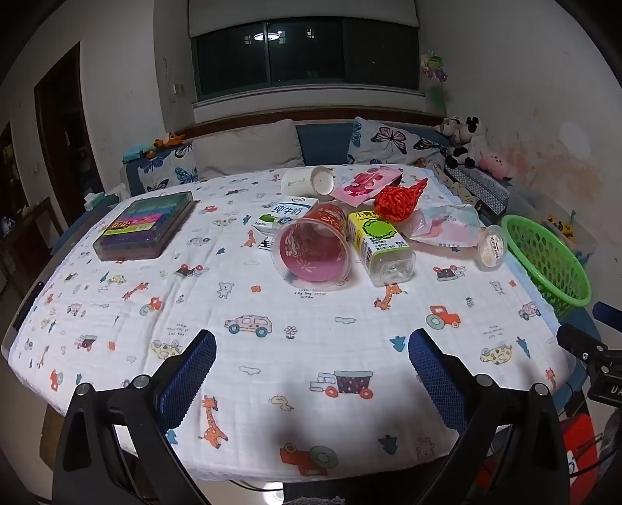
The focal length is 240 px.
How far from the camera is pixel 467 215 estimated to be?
0.31 metres

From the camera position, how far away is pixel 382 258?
266mm

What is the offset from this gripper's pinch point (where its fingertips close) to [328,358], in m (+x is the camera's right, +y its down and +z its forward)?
(0.018, 0.055, 0.085)

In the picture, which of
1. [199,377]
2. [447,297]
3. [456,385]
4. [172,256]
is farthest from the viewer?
[172,256]

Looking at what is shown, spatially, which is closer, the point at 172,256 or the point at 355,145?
the point at 172,256

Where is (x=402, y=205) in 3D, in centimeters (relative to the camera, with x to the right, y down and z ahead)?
(12.1, -7.7, 29.3)

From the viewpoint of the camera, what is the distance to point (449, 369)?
0.239 ft

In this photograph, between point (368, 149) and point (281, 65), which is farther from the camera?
point (281, 65)

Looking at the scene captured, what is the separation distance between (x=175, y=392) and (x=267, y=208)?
0.43 meters

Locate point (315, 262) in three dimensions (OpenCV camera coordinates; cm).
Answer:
(0.7, -0.3, 31.8)

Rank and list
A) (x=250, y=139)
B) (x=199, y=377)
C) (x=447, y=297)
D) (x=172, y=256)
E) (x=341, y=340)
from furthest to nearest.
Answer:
1. (x=250, y=139)
2. (x=172, y=256)
3. (x=447, y=297)
4. (x=341, y=340)
5. (x=199, y=377)

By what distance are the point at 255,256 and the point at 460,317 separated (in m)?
0.29

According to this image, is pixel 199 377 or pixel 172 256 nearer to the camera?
pixel 199 377

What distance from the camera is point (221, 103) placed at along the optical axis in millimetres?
1606

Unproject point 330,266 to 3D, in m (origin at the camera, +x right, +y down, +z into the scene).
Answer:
(0.026, 0.002, 0.307)

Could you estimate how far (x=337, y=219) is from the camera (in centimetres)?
28.9

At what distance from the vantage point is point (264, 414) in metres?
0.17

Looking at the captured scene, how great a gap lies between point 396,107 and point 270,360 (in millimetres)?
2220

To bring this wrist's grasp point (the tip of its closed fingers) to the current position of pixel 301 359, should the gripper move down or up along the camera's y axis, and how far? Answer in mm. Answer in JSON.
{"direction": "down", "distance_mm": 56}

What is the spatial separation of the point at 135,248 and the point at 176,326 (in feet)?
0.72

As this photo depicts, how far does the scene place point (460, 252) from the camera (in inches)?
12.75

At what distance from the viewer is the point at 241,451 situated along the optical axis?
14.6 cm

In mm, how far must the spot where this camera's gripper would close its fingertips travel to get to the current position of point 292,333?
116

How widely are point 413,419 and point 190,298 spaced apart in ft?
0.94

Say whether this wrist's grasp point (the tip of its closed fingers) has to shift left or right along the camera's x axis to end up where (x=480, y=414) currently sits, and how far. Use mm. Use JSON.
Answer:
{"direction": "right", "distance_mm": 51}

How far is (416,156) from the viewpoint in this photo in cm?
115.4

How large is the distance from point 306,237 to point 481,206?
1.15 m
